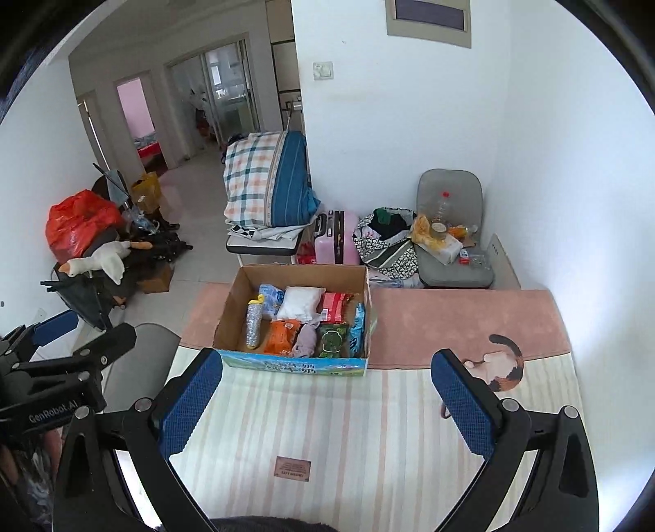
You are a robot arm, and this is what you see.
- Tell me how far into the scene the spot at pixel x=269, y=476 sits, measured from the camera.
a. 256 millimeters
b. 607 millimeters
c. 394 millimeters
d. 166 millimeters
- c
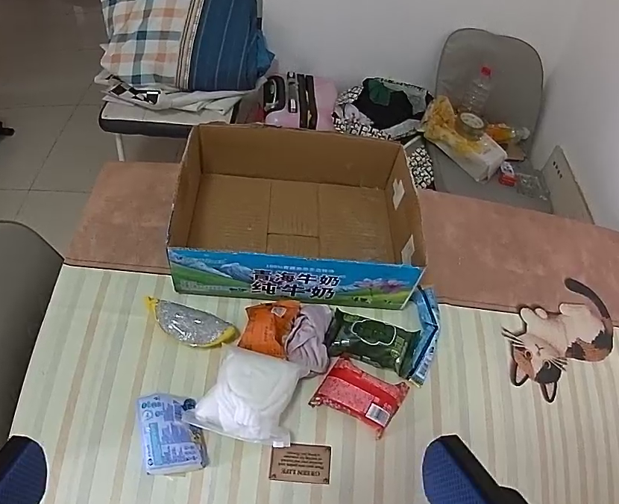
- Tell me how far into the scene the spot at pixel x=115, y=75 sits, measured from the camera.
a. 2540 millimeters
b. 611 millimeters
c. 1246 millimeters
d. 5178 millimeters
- c
